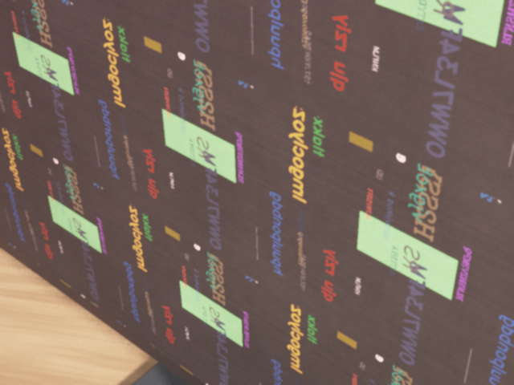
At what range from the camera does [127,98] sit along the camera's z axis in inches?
13.84

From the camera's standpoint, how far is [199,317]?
0.402 metres

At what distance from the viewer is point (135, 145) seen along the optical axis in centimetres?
36.5

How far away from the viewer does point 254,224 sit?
0.336 metres

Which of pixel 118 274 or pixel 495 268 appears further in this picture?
pixel 118 274

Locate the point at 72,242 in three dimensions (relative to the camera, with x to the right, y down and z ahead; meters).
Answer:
(-0.093, 0.025, 0.453)

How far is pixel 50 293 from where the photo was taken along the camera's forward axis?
2.033 feet

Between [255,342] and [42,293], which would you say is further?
[42,293]

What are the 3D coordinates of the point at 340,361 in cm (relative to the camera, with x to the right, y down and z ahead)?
(3.2, 6.5, 34.4)

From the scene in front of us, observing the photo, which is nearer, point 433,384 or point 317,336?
point 433,384

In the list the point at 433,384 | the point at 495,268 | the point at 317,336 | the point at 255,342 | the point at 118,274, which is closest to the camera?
the point at 495,268

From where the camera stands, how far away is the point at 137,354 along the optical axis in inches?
22.72

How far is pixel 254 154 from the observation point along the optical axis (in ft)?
1.032

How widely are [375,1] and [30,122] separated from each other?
22.2cm

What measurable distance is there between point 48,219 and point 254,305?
5.68 inches

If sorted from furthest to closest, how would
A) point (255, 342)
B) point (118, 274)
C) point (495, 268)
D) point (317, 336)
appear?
point (118, 274)
point (255, 342)
point (317, 336)
point (495, 268)

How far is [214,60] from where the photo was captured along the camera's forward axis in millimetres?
304

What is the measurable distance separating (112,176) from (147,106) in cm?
5.7

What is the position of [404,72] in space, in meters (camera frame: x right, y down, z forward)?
(0.041, -0.033, 0.250)

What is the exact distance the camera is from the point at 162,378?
549mm

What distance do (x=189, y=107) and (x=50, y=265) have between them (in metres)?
0.196

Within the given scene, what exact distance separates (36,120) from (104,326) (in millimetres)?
220

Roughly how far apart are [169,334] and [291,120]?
17.4cm
